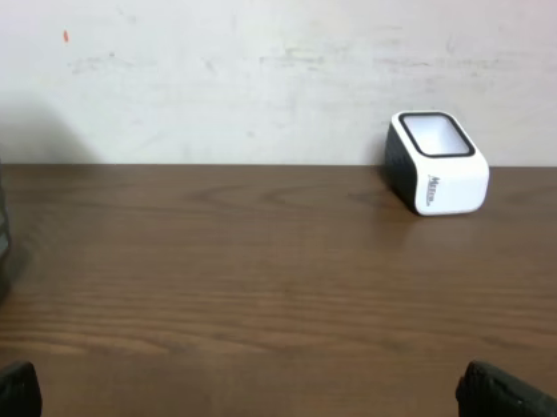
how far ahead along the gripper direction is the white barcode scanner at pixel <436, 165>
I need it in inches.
Looks like 15.3 inches.
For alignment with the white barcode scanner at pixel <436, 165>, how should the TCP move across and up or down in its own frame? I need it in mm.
To center the white barcode scanner at pixel <436, 165> on the tool axis, the gripper moves 209 millimeters right and 69 millimeters down.
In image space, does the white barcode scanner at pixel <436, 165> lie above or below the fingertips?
In the image, the white barcode scanner at pixel <436, 165> is above the fingertips.
